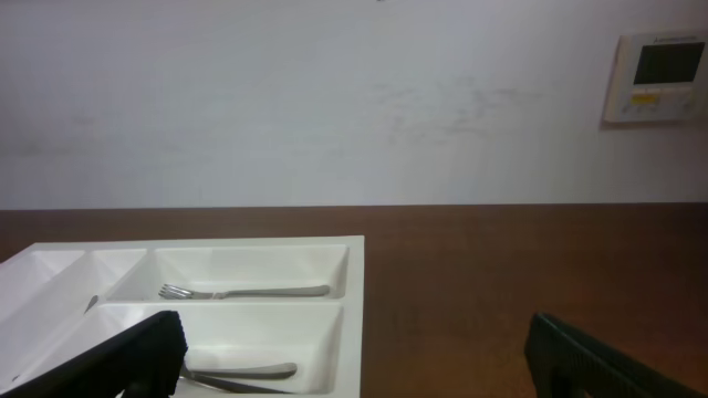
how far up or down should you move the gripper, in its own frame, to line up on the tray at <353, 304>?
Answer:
Go 152 mm down.
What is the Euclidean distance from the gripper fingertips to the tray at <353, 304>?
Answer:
About 238 mm from the tray at <353, 304>.
